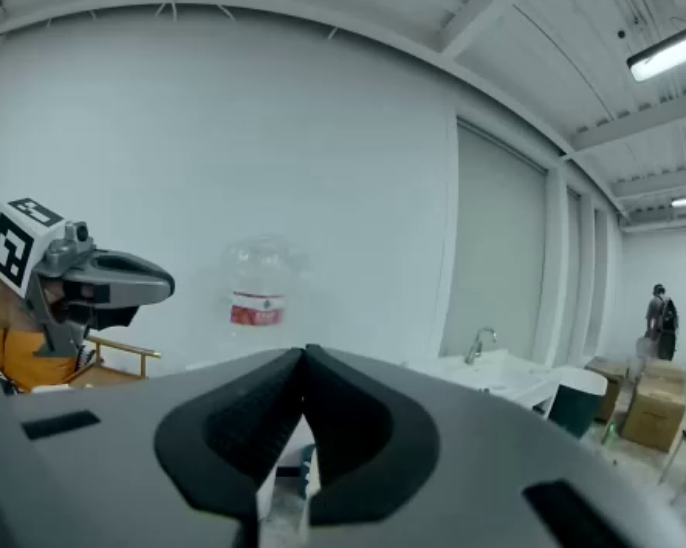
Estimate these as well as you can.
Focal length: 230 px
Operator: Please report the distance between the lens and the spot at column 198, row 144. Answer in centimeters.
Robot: 89.3 centimeters.
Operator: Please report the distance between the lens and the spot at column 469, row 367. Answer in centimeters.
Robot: 145.9 centimeters.
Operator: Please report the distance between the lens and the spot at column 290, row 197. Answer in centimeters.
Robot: 107.2 centimeters.
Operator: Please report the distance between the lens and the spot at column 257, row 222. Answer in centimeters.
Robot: 103.0 centimeters.
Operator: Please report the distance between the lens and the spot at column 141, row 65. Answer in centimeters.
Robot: 70.2 centimeters.
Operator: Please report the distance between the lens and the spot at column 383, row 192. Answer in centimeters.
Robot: 124.3 centimeters.
